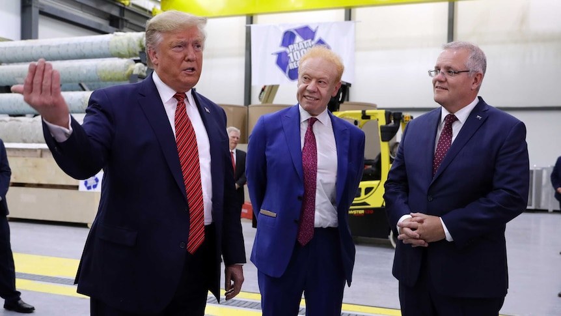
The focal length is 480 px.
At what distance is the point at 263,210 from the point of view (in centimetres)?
237

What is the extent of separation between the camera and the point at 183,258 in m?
1.70

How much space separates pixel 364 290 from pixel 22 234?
570cm

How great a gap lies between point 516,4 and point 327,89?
526 inches

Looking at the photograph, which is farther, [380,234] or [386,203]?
[380,234]

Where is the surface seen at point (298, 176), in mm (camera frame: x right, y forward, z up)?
(83, 2256, -88)

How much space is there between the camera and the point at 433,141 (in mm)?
2209

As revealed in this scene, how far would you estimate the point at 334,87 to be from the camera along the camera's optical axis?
240 cm

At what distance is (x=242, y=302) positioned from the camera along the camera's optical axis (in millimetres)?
4328

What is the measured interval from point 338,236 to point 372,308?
7.34ft

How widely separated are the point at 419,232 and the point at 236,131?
4.87m

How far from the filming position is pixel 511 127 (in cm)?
204

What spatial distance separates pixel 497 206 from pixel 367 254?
16.1ft

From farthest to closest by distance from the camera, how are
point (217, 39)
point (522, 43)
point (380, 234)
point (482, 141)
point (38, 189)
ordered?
1. point (217, 39)
2. point (522, 43)
3. point (38, 189)
4. point (380, 234)
5. point (482, 141)

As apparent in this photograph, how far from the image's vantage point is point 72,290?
4.65 meters

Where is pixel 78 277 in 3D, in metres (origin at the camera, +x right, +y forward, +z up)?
(-0.74, 1.77, -0.44)

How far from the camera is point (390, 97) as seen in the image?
568 inches

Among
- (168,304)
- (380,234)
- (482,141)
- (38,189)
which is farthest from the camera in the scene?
(38,189)

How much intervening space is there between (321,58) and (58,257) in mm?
5051

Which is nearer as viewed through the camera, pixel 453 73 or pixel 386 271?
pixel 453 73

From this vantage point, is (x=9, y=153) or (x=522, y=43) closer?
(x=9, y=153)

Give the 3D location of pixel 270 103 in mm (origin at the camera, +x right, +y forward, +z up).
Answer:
(-218, 10461, 1168)

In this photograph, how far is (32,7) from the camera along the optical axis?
13023 millimetres
